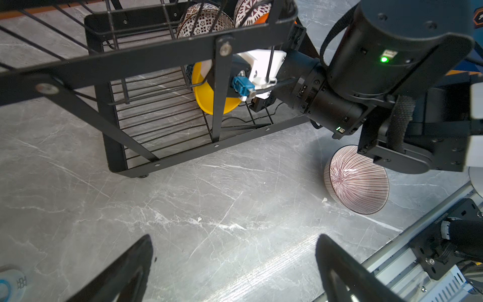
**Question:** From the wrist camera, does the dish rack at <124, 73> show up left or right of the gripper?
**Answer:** left

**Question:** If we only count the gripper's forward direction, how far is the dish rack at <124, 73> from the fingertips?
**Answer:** approx. 49 mm

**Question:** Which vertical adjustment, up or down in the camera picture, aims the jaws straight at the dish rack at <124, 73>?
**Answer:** up

